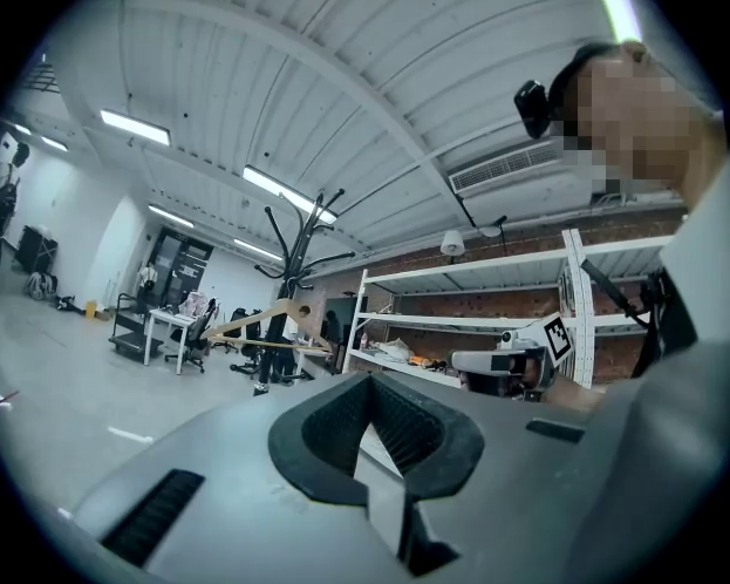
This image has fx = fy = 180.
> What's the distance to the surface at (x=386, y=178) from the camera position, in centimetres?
175.5 centimetres
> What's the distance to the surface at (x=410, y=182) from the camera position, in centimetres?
173.7 centimetres
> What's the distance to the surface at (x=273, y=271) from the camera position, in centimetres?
511.8 centimetres
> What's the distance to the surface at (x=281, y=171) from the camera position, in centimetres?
184.4 centimetres
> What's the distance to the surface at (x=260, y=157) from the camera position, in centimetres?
162.2 centimetres
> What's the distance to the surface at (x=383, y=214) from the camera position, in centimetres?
238.6 centimetres
